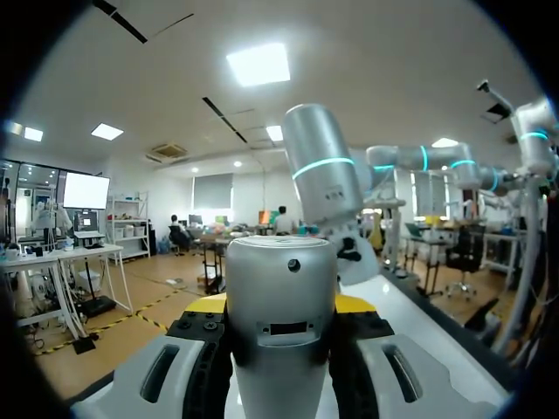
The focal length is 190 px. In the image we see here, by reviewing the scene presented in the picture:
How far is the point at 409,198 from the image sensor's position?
14.278ft

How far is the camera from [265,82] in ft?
5.742

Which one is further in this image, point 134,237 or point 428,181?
point 428,181

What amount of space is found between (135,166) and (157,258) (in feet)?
8.252

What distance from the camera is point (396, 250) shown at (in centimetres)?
209.7

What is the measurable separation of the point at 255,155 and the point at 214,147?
101.5cm

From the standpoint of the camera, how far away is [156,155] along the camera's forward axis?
3.620 metres

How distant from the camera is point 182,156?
4049 mm

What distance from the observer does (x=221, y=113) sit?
2.431 m

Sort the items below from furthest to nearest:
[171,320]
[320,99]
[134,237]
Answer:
[134,237] > [320,99] > [171,320]

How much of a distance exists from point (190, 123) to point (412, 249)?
450.7 cm

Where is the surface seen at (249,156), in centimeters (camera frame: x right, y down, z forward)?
(-83.6, -143.5, 429.0)

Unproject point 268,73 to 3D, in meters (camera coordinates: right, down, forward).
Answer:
(-0.168, -1.567, 1.597)

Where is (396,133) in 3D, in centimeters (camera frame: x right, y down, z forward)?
(222.5, -162.7, 288.3)

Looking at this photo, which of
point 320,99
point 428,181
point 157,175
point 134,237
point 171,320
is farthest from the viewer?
point 157,175

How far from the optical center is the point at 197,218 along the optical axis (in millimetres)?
5059

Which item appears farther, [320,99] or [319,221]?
[320,99]

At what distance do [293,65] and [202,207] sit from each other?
4.584 m

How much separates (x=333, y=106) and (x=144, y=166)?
15.946ft

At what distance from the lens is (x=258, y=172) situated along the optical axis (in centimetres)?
498.4

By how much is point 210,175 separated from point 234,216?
149.7cm

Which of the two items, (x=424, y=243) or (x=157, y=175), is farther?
(x=157, y=175)

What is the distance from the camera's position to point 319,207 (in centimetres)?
24.0
